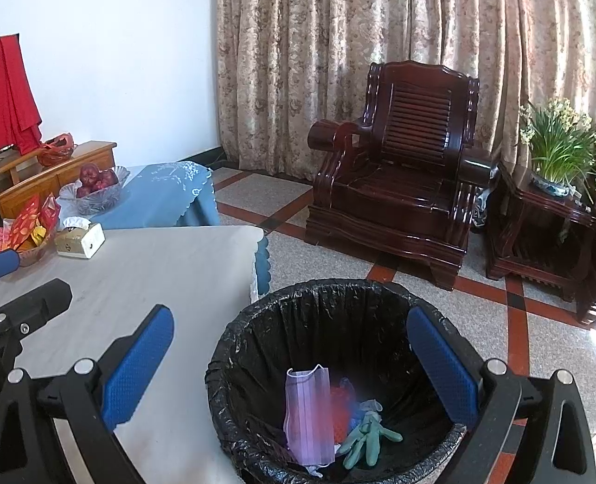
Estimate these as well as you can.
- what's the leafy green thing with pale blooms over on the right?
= a potted flowering plant
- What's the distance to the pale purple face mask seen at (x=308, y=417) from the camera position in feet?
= 1.3
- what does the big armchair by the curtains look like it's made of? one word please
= wood
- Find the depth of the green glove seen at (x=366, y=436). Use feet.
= 1.3
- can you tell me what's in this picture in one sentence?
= a robot gripper with blue pads is held over a black-lined trash bin with a few things in it, in a room with a covered table, a dark armchair and patterned curtains.
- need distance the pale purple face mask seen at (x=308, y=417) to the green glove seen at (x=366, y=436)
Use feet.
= 0.4
